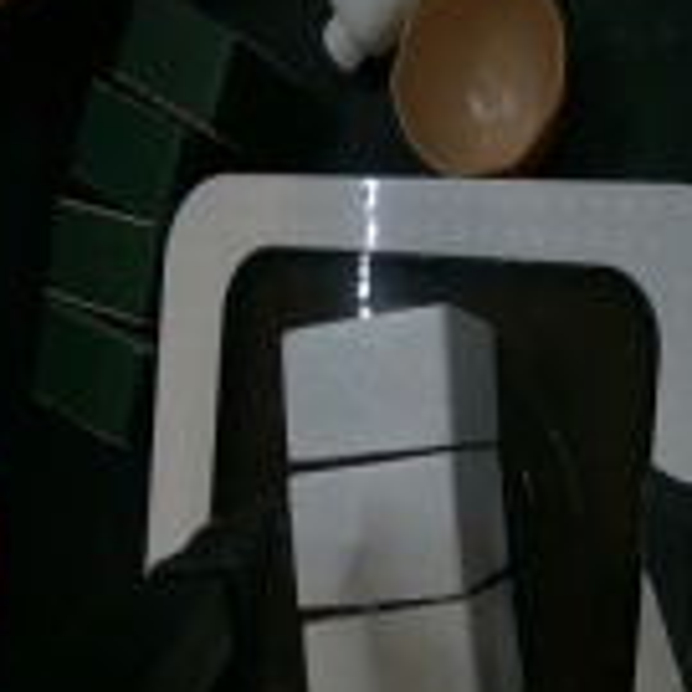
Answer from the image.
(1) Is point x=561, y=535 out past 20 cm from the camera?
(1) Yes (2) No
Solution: (2)
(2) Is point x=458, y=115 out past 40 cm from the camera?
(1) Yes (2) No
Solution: (2)
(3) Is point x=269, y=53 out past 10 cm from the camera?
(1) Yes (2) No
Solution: (1)
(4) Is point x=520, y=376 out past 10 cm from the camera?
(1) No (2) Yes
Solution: (2)
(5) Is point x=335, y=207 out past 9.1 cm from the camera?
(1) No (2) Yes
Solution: (2)
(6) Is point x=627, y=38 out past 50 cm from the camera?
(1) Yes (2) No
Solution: (2)
